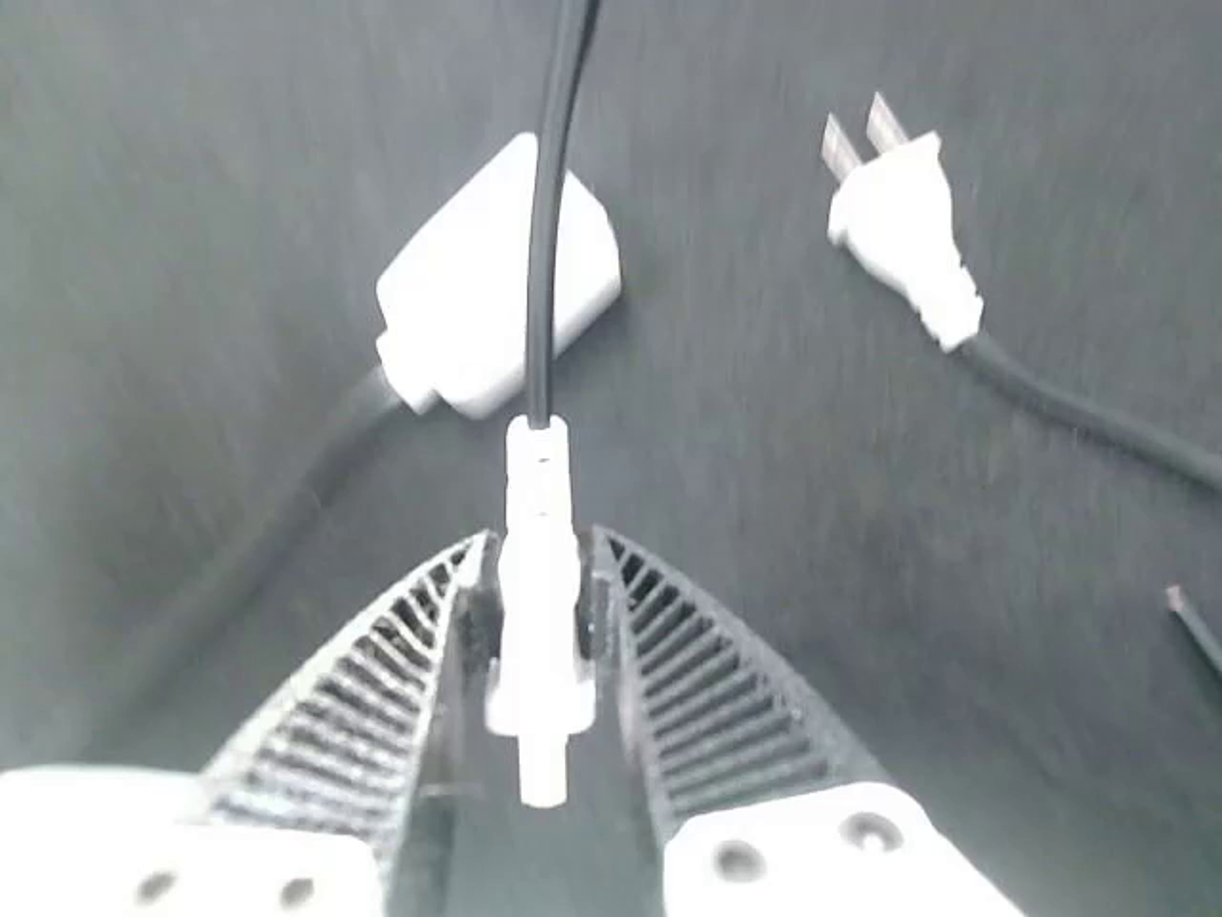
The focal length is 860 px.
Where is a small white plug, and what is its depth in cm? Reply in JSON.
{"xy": [888, 211], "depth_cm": 20.6}
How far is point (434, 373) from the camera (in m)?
0.199
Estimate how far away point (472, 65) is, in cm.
24.1
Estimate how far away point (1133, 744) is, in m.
0.167
